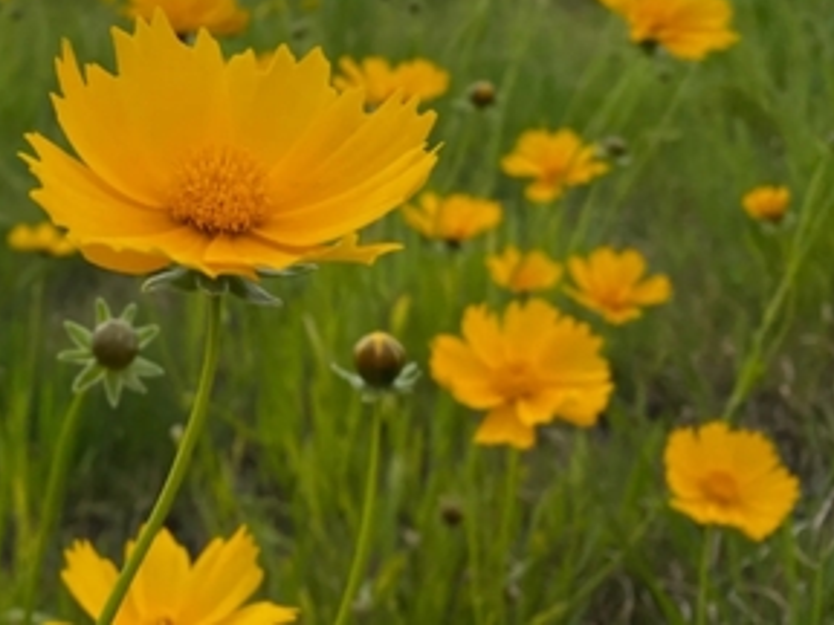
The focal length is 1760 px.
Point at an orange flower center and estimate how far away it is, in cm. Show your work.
Pixel: (221, 192)
Opposite edges: (169, 203), (264, 183)
Size in the image = sqrt((264 - 169)**2 + (203 - 183)**2) = 97 px
True size ~ 1.3 cm
Depth = focal length * true size / size in the image = 1760 * 1.3 / 97 = 23.6 cm
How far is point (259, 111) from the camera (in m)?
0.245
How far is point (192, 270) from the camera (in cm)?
21.6
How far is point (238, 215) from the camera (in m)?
0.230
